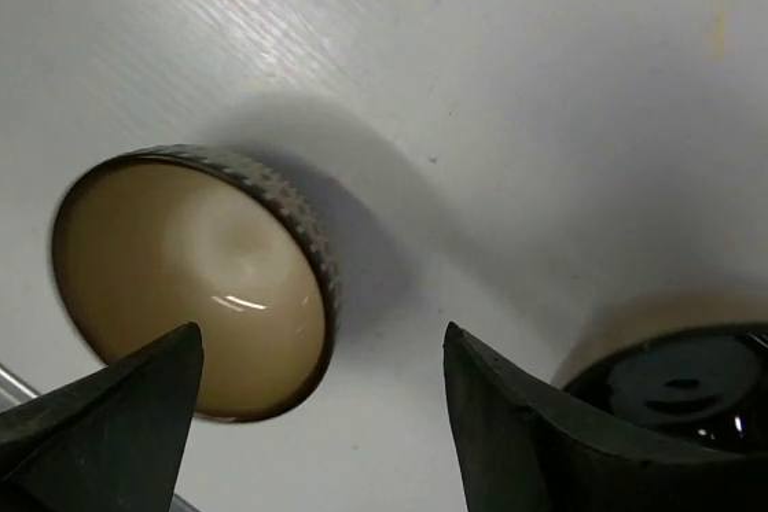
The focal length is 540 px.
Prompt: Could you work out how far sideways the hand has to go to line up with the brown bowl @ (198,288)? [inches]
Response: 2.4 in to the left.

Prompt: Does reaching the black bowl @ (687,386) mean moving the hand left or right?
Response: Right.

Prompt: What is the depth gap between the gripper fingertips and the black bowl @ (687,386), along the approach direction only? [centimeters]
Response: 1.4 cm.

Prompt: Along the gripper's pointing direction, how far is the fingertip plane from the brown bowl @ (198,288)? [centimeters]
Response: 7.0 cm.

